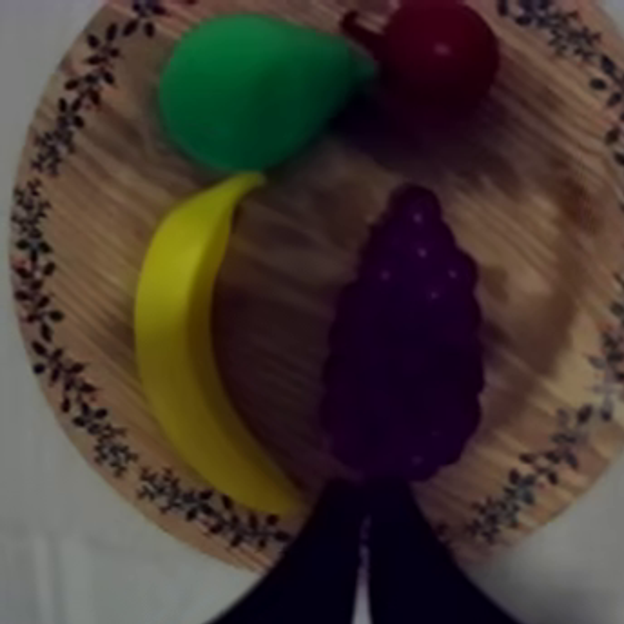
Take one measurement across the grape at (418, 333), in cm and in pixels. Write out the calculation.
Actual size ~ 5.7 cm
Edges: (332, 324), (481, 341)
Apparent size = sqrt((481 - 332)**2 + (341 - 324)**2) = 150 px
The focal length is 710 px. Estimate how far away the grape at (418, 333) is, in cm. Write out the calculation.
Distance from the camera = focal length * actual size / apparent size = 710 * 5.7 / 150 = 27.0 cm
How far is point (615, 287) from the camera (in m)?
0.284
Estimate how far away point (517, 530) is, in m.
0.301
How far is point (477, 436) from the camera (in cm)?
30.0
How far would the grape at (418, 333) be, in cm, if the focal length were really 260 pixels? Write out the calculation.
Distance from the camera = focal length * actual size / apparent size = 260 * 5.7 / 150 = 9.9 cm
